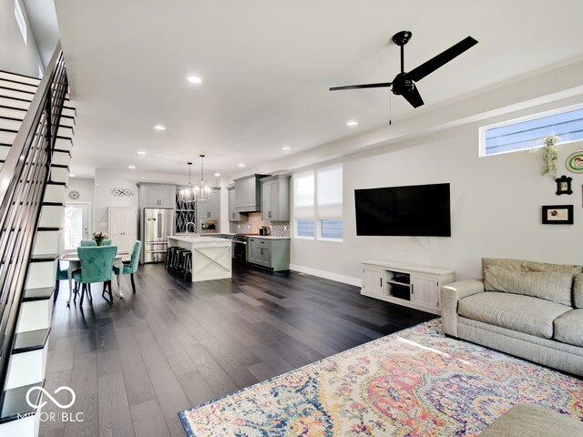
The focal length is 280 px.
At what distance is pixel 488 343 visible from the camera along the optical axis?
2.98 meters

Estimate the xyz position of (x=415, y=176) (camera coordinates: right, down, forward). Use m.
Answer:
(2.11, -0.72, 4.81)

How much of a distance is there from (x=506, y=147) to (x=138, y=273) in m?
7.97

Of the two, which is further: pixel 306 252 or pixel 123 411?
pixel 306 252

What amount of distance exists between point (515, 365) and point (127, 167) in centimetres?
972

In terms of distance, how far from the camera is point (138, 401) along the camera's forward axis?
2152 millimetres

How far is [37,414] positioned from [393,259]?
4.82 meters

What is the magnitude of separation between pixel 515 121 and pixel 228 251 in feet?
18.8

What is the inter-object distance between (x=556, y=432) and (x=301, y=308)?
337 cm

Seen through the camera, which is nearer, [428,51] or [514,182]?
[428,51]

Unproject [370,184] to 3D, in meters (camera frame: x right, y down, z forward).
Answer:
(1.56, -0.67, 5.59)

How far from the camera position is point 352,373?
252 cm

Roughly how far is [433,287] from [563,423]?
3.00m

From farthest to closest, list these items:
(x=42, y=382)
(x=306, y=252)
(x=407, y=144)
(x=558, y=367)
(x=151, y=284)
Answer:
(x=306, y=252) → (x=151, y=284) → (x=407, y=144) → (x=558, y=367) → (x=42, y=382)

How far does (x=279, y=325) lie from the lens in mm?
3662

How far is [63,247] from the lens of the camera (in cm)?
1088

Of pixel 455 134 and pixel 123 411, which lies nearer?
pixel 123 411

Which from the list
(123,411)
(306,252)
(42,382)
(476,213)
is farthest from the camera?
(306,252)

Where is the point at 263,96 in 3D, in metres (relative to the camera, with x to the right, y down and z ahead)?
(-0.37, -1.62, 3.78)

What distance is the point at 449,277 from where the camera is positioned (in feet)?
13.6

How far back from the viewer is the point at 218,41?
8.68 ft

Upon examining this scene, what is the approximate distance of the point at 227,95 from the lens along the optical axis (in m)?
3.72

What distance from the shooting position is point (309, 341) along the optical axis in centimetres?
318
